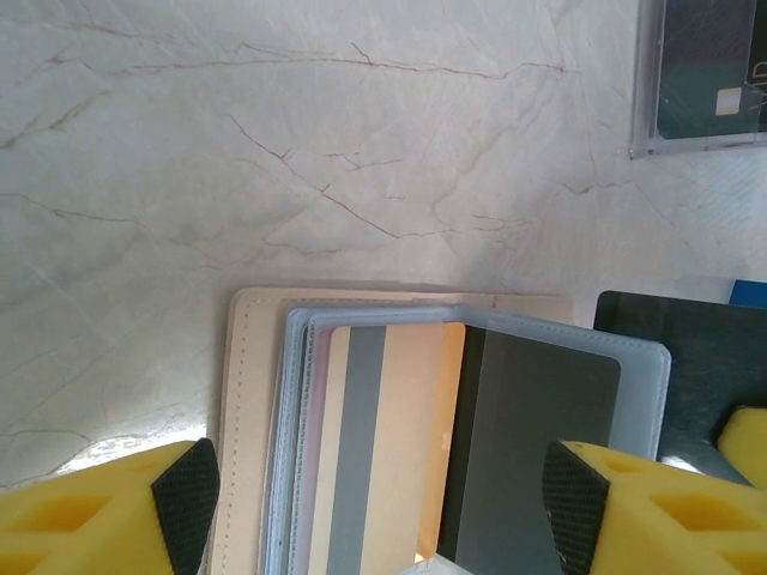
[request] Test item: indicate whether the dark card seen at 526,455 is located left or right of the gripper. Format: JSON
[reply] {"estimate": "right"}
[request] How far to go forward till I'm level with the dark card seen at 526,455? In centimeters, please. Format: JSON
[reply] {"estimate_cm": 4.3}
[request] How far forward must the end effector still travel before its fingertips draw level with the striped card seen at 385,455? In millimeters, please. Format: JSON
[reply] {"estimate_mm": 45}
